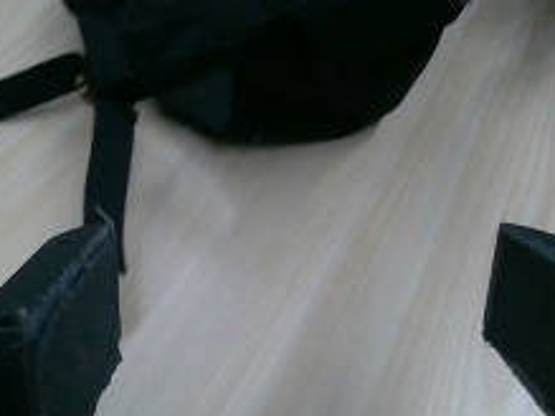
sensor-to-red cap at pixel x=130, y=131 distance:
Red cap not found
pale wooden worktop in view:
YES
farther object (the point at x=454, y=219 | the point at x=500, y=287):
The point at x=454, y=219
